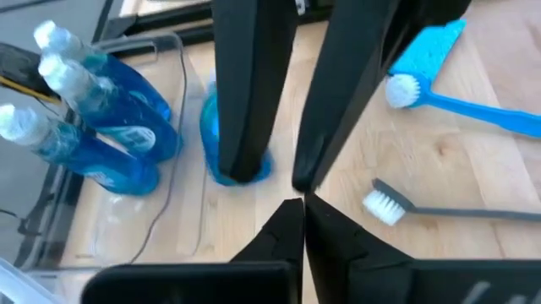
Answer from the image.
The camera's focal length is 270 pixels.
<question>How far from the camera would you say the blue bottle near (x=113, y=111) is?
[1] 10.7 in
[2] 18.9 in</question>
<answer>1</answer>
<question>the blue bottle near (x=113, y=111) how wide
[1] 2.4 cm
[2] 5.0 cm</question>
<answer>2</answer>
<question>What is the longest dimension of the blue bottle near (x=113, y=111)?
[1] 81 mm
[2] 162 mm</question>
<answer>2</answer>
